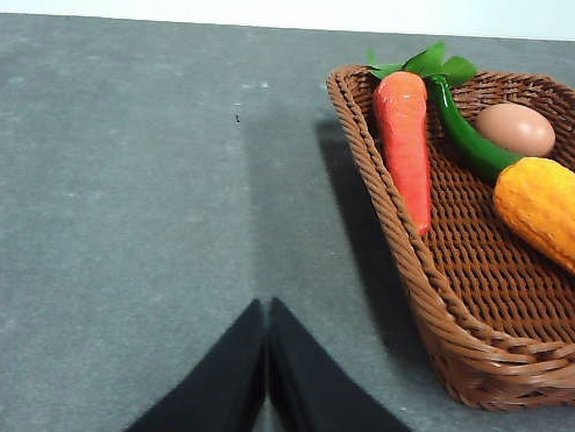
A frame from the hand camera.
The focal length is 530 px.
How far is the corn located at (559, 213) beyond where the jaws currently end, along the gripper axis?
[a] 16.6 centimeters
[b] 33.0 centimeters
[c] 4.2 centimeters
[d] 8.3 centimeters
[a] 16.6 centimeters
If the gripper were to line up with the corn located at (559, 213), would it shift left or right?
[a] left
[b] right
[b] right
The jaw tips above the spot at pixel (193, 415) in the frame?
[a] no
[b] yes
[b] yes
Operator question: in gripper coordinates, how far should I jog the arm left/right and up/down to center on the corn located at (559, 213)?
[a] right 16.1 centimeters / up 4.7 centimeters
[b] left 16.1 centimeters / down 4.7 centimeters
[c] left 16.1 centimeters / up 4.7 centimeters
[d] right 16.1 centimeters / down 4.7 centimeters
[d] right 16.1 centimeters / down 4.7 centimeters
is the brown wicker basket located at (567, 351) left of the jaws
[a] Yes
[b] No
[b] No
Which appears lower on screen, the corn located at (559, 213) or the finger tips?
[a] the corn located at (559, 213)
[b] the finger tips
[b] the finger tips
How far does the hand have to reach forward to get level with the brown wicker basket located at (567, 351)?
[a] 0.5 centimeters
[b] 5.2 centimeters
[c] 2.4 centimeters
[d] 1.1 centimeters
[b] 5.2 centimeters
